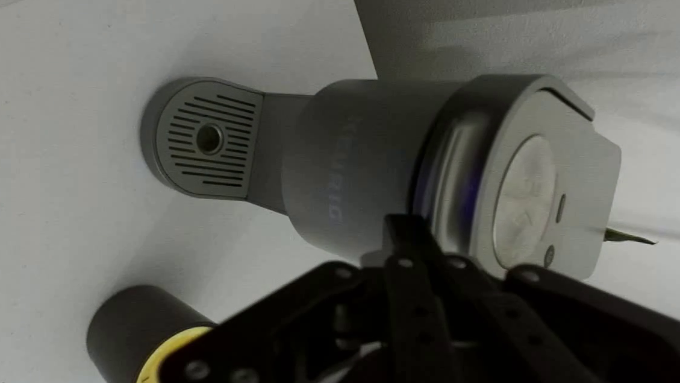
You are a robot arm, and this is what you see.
Of the spot at x=1, y=124 and the spot at x=501, y=239, the lower depth value goes to the spot at x=501, y=239.
Of the spot at x=241, y=46 and the spot at x=67, y=6, the one with the larger depth is the spot at x=241, y=46.
The vector from the spot at x=67, y=6 to the spot at x=173, y=78 has a length of ninety-seven millimetres.
